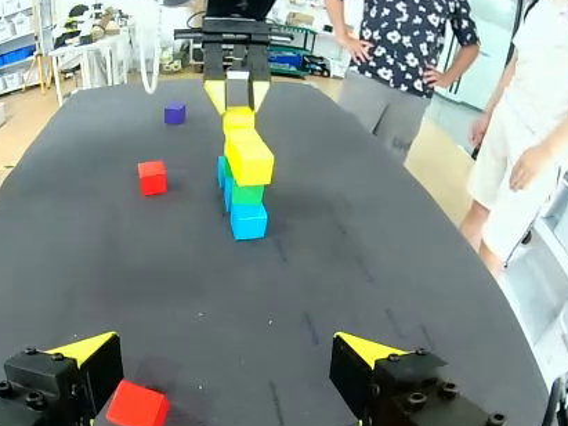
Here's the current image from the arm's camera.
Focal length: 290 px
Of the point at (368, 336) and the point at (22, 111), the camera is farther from the point at (22, 111).
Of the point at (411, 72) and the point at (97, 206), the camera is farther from the point at (411, 72).
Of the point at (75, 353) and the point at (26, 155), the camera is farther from the point at (26, 155).
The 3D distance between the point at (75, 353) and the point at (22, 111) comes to 365 centimeters.
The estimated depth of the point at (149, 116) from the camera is 49 centimeters.
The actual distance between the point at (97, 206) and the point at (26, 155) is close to 24 centimeters.
